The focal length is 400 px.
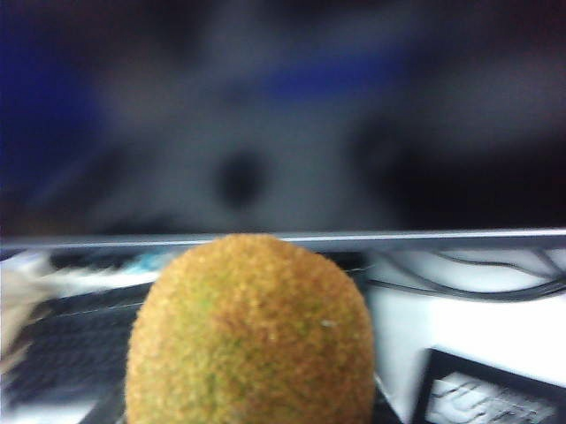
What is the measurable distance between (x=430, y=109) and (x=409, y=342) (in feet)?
0.736

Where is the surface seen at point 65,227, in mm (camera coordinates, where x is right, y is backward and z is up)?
(-198, -360, -15)

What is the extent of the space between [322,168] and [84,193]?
197mm

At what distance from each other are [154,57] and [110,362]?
1.066 feet

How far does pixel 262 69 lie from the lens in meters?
0.218

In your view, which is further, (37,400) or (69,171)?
(37,400)

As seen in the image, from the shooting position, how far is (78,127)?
0.279 metres

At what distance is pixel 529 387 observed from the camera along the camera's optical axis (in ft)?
0.987

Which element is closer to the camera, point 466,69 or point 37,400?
point 466,69

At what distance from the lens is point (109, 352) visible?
0.425 m

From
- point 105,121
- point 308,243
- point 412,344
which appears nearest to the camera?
point 105,121

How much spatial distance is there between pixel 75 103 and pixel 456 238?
0.268 meters

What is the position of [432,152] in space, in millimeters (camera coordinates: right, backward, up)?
(83, -230, 33)

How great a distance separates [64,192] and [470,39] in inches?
12.10

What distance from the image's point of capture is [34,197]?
0.341m

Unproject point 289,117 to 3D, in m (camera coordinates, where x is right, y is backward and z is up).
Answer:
(0.001, -0.236, 0.055)

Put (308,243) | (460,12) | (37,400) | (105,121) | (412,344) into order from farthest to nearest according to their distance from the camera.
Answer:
1. (37,400)
2. (412,344)
3. (308,243)
4. (105,121)
5. (460,12)

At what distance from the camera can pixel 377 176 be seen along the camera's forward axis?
0.252 m

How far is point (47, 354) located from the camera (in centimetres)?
46.1

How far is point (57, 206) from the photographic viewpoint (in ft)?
1.123

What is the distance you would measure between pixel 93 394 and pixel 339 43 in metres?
0.409

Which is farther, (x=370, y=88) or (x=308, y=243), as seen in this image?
(x=308, y=243)

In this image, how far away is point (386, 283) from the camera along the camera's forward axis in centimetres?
39.8
